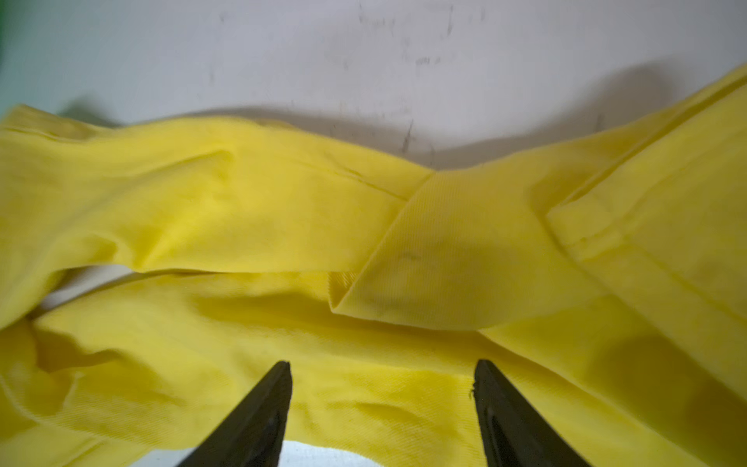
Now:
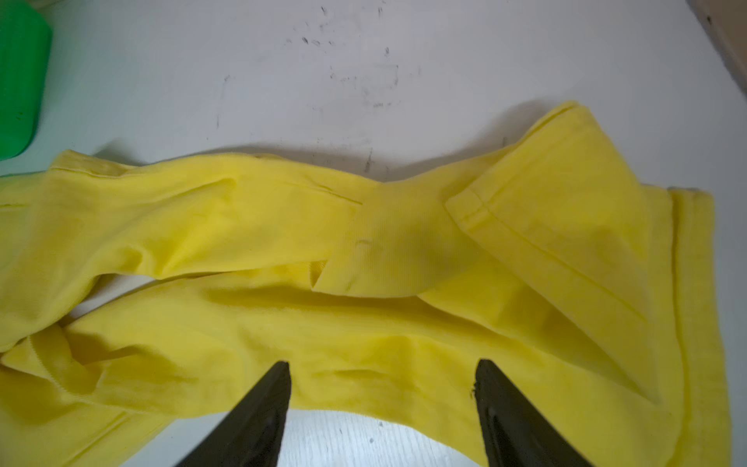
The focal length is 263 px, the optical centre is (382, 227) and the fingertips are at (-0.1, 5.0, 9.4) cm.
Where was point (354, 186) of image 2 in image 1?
[395, 173]
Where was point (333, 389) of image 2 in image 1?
[355, 427]
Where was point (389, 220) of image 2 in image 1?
[444, 224]
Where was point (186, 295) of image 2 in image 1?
[170, 302]
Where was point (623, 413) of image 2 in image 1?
out of view
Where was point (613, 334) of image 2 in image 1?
out of view
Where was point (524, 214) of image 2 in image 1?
[684, 242]
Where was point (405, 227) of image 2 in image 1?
[467, 237]
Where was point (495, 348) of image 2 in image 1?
[579, 408]
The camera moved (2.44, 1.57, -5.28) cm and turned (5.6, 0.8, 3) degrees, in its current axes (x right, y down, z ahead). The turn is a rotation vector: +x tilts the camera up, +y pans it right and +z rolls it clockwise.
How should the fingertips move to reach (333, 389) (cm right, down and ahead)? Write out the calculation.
Match in image 1: (355, 427)
Lens distortion: small
With the camera's turn undone = (355, 427) rotated by (-5.6, -0.8, -3) degrees = (361, 473)
Parallax in y = 473 − 389 = 84 px
Pixels from centre = 473 − 227 = 246 px
Depth = (focal length × move down − pixels from centre × move ahead) / parallax = (263 × 1.57 − 246 × (-5.28)) / 84 = (412.91 − (-1298.88)) / 84 = 1711.79 / 84 = 20.4 cm
Right of the camera ≈ -3.8 cm
Down from the camera ≈ 11.9 cm
From the fingertips = (right, down, depth) − fingertips = (-3.8, 11.9, 20.4) − (-0.1, 5.0, 9.4) = (-3.7, 6.9, 11.0) cm
Would closing now pinch that exact spot? no
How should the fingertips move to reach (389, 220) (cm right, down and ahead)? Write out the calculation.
Match in image 1: (444, 224)
Lens distortion: small
With the camera's turn undone = (444, 224) rotated by (-5.6, -0.8, -3) degrees = (441, 247)
Parallax in x = 441 − 389 = 52 px
Pixels from centre = 441 − 382 = 59 px
Depth = (focal length × move right − pixels from centre × move ahead) / parallax = (263 × 2.44 − 59 × (-5.28)) / 52 = (641.72 − (-311.52)) / 52 = 953.24 / 52 = 18.3 cm
Right of the camera = (x − centre x) × depth / focal length = (389 − 382) × 18.3 / 263 = 0.5 cm
Down from the camera = (y − centre y) × depth / focal length = (220 − 227) × 18.3 / 263 = -0.5 cm
From the fingertips = (right, down, depth) − fingertips = (0.5, -0.5, 18.3) − (-0.1, 5.0, 9.4) = (0.6, -5.5, 8.9) cm
Would closing now pinch that exact spot? no
